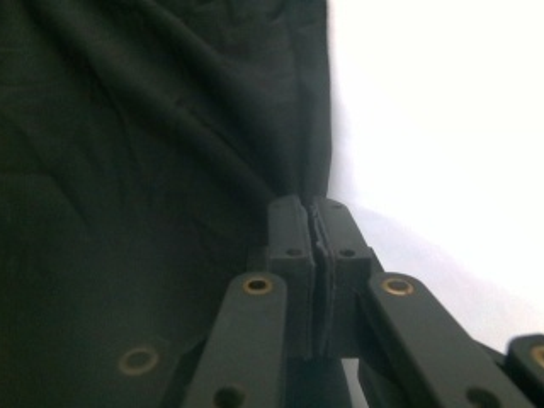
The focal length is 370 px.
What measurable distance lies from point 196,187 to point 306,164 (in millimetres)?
51

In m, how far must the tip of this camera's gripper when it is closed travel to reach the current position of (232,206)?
0.057

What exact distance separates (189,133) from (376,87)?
0.088 meters

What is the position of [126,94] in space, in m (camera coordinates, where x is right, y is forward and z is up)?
(-0.071, 0.179, 0.053)

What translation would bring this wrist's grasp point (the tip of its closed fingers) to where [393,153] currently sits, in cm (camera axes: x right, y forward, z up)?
(4.2, 4.2, 2.7)

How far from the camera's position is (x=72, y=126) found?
0.180m

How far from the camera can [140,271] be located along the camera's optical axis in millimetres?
160

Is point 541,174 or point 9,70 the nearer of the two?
point 541,174

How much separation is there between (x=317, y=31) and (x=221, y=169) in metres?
0.085

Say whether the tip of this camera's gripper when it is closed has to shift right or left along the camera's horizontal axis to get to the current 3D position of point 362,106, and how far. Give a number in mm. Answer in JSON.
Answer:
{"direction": "right", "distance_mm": 32}

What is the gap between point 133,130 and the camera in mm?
177

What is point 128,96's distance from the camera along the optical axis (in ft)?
0.587

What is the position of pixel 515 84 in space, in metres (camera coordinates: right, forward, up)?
(0.108, 0.162, 0.053)

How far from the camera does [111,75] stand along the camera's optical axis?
181 mm

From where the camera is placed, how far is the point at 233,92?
17.3 cm

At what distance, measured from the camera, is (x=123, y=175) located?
173mm

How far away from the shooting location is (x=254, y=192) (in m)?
0.162

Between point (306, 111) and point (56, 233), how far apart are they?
126 mm

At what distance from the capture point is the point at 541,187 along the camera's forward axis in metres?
0.141

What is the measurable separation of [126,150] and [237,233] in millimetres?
68

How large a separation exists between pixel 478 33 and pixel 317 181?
0.109 metres

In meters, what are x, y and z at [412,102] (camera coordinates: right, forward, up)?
(0.062, 0.163, 0.045)

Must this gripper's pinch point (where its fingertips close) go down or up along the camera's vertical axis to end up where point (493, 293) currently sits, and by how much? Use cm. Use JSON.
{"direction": "down", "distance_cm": 2.5}
